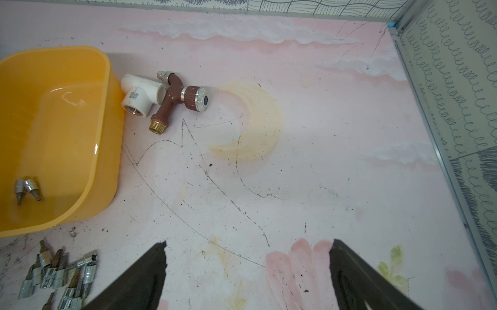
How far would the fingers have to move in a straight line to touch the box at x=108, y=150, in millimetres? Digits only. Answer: 234
